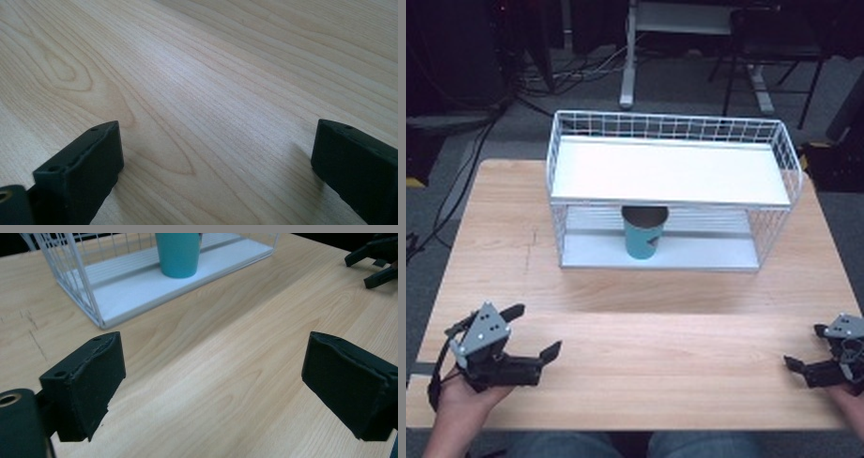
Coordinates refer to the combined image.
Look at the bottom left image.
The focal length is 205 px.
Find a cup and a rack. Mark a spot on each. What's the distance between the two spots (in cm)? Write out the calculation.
Cup: pixel (178, 255), depth ≈ 29.2 cm
Rack: pixel (141, 289), depth ≈ 29.7 cm
Offset in the image plane ≈ 7.4 cm
Depth offset = 29.7 - 29.2 = 0.5 cm
Distance = √(offset in the image plane² + depth offset²) = √(7.4² + 0.5²) = 7.4 cm
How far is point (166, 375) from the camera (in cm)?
21.3
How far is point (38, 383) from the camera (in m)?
0.20
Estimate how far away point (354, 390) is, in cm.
6.8
